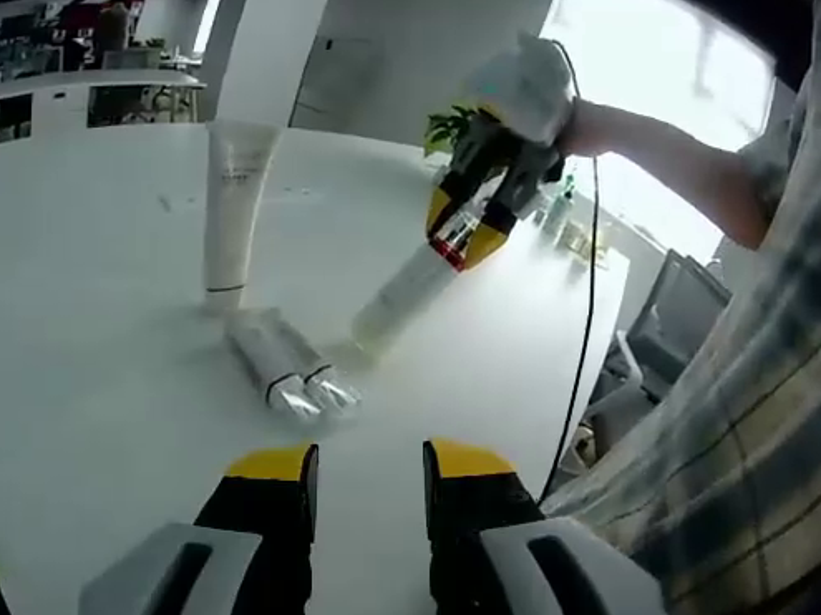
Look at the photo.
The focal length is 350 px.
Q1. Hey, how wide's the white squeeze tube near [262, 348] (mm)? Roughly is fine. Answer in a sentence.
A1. I'd put it at 39 mm.

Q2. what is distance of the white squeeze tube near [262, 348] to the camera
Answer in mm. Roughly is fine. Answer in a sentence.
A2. It's 279 mm away.

